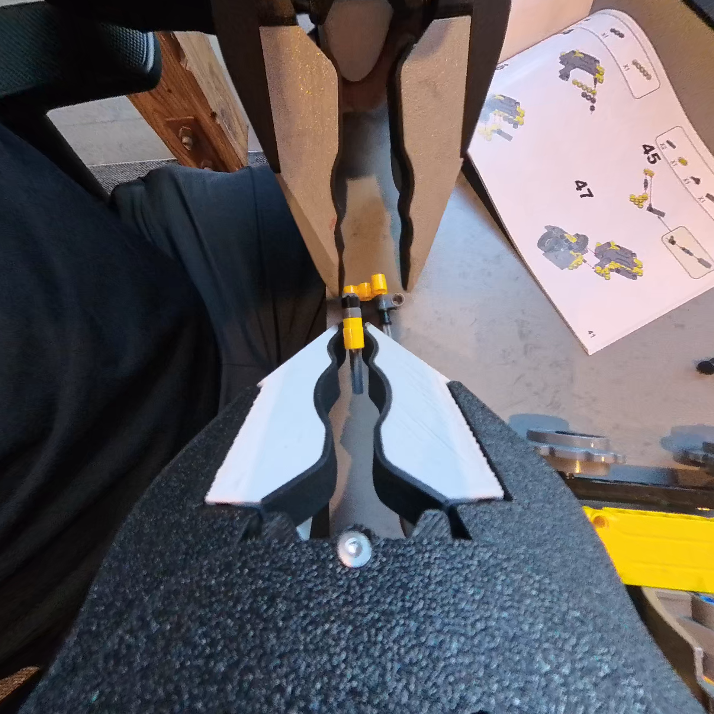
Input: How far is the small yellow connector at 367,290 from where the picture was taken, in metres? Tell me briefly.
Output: 0.155 metres, roughly.
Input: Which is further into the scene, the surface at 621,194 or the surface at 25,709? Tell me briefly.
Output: The surface at 621,194, by depth.
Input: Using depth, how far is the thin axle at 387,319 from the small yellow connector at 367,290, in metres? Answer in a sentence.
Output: My estimate is 0.018 metres.
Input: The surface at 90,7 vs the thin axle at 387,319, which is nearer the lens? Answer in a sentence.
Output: The thin axle at 387,319 is the nearer one.
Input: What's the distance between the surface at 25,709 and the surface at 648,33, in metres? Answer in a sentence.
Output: That's roughly 0.370 metres.
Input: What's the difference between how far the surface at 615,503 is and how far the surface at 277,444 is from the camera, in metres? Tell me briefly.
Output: Around 0.059 metres deeper.
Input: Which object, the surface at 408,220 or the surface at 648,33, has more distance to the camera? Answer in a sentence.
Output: The surface at 648,33, it's more distant.
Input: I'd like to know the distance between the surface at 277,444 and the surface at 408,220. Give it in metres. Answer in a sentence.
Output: My estimate is 0.113 metres.
